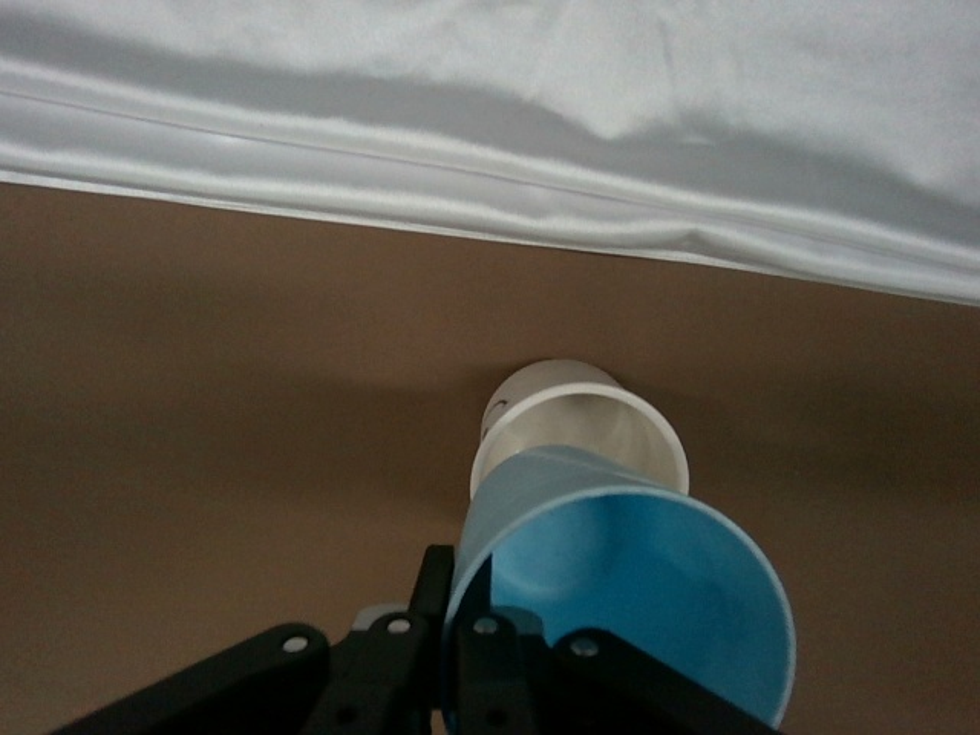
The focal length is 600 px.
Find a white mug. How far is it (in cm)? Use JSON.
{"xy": [568, 434], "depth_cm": 33.5}
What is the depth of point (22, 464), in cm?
33.7
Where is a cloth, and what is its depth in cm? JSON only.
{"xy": [504, 107], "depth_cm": 29.3}
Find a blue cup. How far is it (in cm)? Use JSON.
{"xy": [630, 591], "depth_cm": 19.1}
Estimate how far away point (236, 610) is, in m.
0.357
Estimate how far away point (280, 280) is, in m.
0.317
